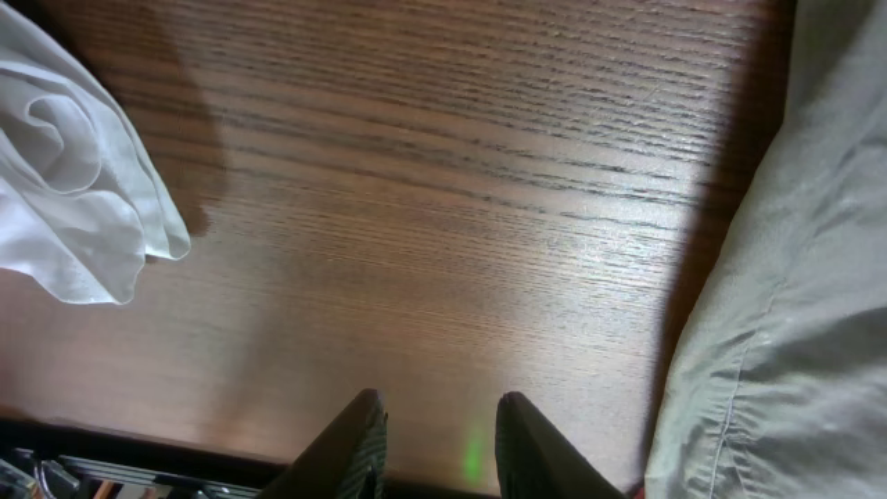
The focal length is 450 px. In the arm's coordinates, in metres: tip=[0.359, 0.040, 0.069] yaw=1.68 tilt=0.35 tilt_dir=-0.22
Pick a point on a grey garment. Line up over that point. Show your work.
Grey garment: pixel (771, 430)
Where the gripper would land: (468, 192)
Gap right in the image ≈ 0.142 m
Gap up in the image ≈ -0.106 m
Image right, in the arm's axes = (cos(yaw), sin(yaw)) = (cos(1.68), sin(1.68)) = (-0.109, 0.994)
Image up, in the arm's axes = (-sin(yaw), cos(yaw)) = (-0.994, -0.109)
Move = gap right * image right + gap up * image up = 0.142 * (-0.109, 0.994) + (-0.106) * (-0.994, -0.109) = (0.090, 0.153) m
New position = tip + move = (0.359, 0.040) + (0.090, 0.153) = (0.449, 0.193) m
Length of the move = sqrt(0.090^2 + 0.153^2) = 0.178 m
Lined up before the move (within 0.02 m)? 0.178 >= 0.02, so no
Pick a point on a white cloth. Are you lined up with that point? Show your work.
White cloth: pixel (90, 216)
Where the gripper would land: (468, 192)
Gap right in the image ≈ -0.128 m
Gap up in the image ≈ -0.007 m
Image right, in the arm's axes = (cos(yaw), sin(yaw)) = (cos(1.68), sin(1.68)) = (-0.109, 0.994)
Image up, in the arm's axes = (-sin(yaw), cos(yaw)) = (-0.994, -0.109)
Move = gap right * image right + gap up * image up = -0.128 * (-0.109, 0.994) + (-0.007) * (-0.994, -0.109) = (0.021, -0.126) m
New position = tip + move = (0.359, 0.040) + (0.021, -0.126) = (0.380, -0.086) m
Length of the move = sqrt(0.021^2 + (-0.126)^2) = 0.128 m
Lined up (within 0.02 m)? 0.128 >= 0.02, so no
